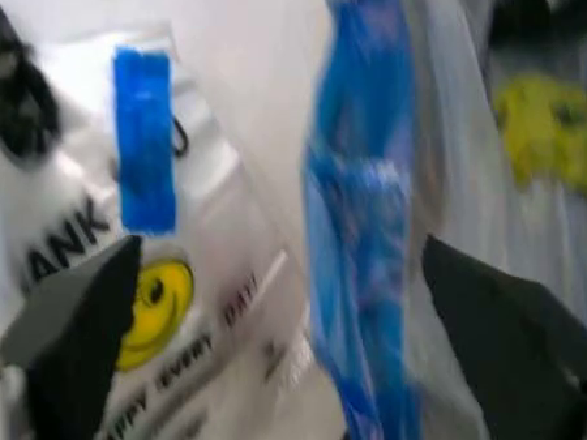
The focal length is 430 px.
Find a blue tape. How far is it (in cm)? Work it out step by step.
Position in the image: (141, 73)
Edge pixels: (118, 142), (171, 140)
Apparent span = sqrt((171 - 118)^2 + (142 - 140)^2) = 53 px
True span ≈ 4.9 cm
Distance = focal length * true span / apparent span = 430 * 4.9 / 53 = 39.8 cm
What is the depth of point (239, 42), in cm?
54.7
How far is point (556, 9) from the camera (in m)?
0.231
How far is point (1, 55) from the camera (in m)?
0.351
